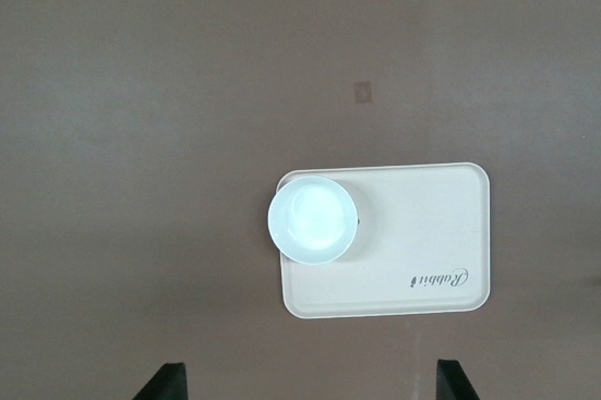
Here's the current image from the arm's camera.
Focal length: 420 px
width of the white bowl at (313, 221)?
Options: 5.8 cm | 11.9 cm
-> 11.9 cm
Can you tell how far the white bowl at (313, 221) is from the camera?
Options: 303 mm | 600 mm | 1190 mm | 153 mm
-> 600 mm
